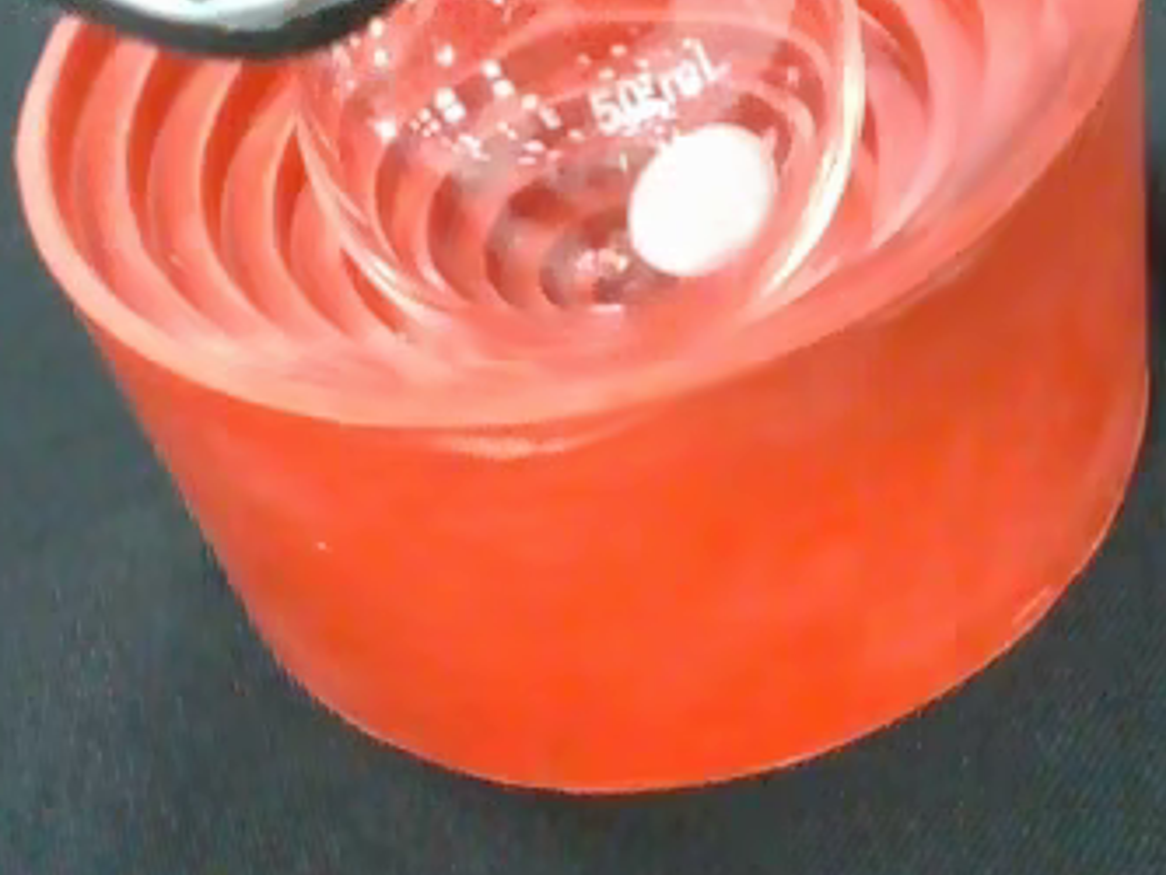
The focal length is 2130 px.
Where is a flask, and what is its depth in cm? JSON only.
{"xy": [586, 110], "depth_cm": 16.6}
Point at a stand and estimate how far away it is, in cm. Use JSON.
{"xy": [670, 530], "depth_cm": 15.9}
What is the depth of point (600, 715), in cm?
17.7
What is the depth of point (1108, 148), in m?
0.16
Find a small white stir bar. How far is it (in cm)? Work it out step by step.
Position in the image: (702, 204)
Opposite edges: (645, 259), (762, 142)
Span in pixels = sqrt((762 - 645)**2 + (259 - 142)**2) = 165 px
Real span ~ 1.3 cm
Distance = focal length * real span / span in pixels = 2130 * 1.3 / 165 = 16.8 cm
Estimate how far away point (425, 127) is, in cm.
17.1
